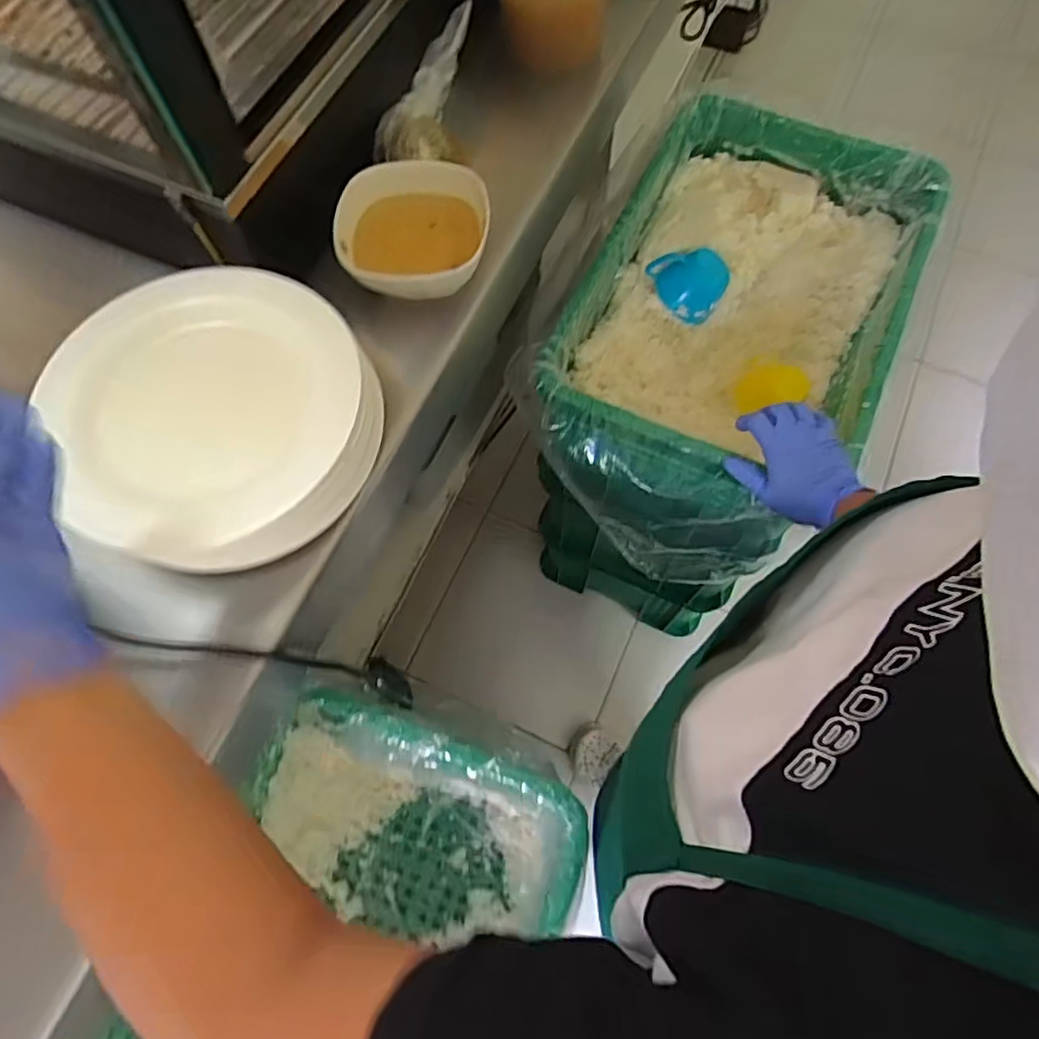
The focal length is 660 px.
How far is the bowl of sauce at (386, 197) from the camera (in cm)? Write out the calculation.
Edge pixels: (332, 227), (489, 227)
Physical size ≈ 14.6 cm
Apparent size = 489 - 332 = 157 px
Depth = focal length * physical size / apparent size = 660 * 14.6 / 157 = 61.4 cm
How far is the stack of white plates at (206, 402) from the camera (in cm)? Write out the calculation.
Edge pixels: (30, 405), (384, 405)
Physical size ≈ 28.3 cm
Apparent size = 384 - 30 = 354 px
Depth = focal length * physical size / apparent size = 660 * 28.3 / 354 = 52.8 cm
